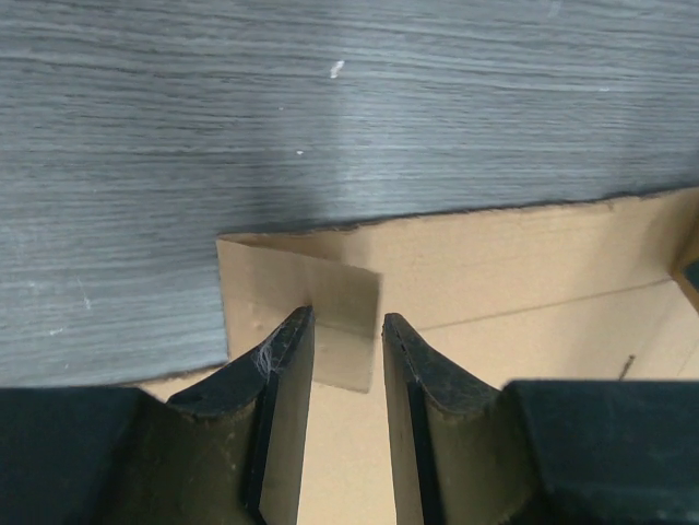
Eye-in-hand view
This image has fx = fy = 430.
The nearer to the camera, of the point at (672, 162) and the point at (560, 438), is the point at (560, 438).
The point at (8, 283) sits 13.2 centimetres from the camera.
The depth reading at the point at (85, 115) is 11.6 centimetres.
